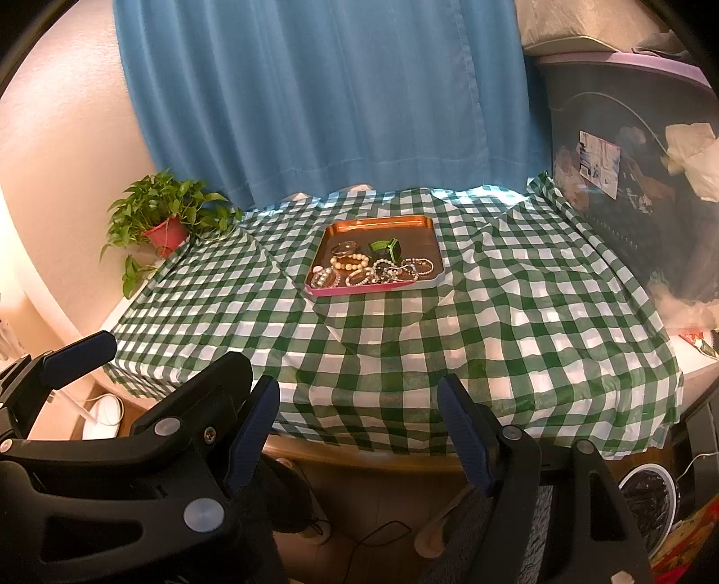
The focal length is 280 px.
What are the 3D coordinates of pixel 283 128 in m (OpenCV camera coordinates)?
(-0.225, -0.492, 0.702)

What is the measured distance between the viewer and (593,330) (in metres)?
0.304

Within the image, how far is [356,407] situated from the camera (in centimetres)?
31.4

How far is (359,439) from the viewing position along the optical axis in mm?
380

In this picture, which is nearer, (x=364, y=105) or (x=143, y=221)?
(x=364, y=105)

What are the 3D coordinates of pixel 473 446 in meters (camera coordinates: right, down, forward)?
(0.038, 0.050, 0.075)

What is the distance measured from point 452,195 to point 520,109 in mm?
323

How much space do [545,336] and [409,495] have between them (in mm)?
565

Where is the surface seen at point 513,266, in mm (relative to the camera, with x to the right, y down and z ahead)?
(278, -49, 443)

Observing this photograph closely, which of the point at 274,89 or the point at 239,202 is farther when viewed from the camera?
the point at 239,202

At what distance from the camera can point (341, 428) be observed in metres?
0.358

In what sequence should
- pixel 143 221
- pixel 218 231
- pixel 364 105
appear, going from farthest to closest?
pixel 218 231 → pixel 143 221 → pixel 364 105

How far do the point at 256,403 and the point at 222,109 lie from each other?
91.0cm

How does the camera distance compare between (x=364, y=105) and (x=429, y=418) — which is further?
(x=364, y=105)

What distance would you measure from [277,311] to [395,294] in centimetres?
20.5

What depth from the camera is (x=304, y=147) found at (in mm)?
713

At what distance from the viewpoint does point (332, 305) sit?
0.457m

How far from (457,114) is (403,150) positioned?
0.585 feet

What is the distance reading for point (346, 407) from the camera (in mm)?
320

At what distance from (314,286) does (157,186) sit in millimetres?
650

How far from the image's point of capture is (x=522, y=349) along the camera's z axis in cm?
32.3

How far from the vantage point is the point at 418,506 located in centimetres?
55.6

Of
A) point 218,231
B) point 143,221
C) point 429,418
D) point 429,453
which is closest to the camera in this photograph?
point 429,418
